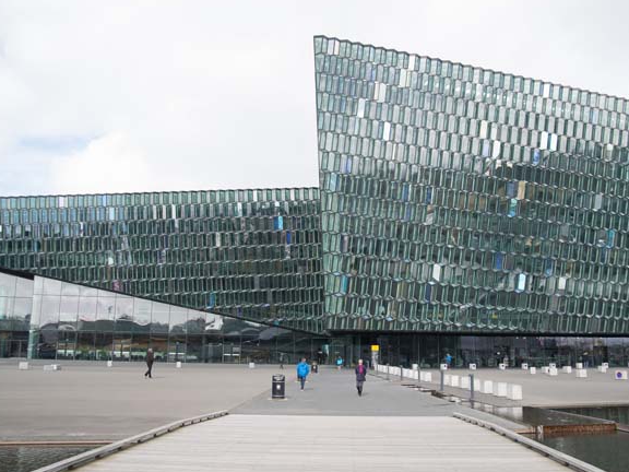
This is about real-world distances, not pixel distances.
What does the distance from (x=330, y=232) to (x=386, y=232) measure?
5.94 meters

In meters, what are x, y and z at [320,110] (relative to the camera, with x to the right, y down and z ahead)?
(0.64, -13.14, 66.77)

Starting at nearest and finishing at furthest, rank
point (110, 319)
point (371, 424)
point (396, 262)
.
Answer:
point (371, 424) → point (396, 262) → point (110, 319)

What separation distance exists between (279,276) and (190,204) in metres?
14.4

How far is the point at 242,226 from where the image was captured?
78.5 meters

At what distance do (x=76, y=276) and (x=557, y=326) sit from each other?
57.6 m

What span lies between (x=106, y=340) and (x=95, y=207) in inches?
657

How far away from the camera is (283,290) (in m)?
77.0

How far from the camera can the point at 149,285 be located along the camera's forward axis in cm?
7871

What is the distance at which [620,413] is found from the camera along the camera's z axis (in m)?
21.1

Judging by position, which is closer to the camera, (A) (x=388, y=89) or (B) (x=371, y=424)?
(B) (x=371, y=424)

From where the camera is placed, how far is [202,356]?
257 ft

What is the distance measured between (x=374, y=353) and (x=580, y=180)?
31.6 meters

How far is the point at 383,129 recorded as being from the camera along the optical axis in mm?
67214

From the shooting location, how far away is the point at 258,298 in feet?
254

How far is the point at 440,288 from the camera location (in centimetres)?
6702

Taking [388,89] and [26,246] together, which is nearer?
[388,89]

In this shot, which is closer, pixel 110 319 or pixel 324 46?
pixel 324 46

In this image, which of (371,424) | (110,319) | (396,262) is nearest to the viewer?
(371,424)

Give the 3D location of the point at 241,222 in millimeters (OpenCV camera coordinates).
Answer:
(-8937, -1679, 78457)

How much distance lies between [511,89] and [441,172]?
13698 mm

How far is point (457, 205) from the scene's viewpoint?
6808 cm

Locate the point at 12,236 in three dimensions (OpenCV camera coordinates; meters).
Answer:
(-37.78, 0.07, 80.44)
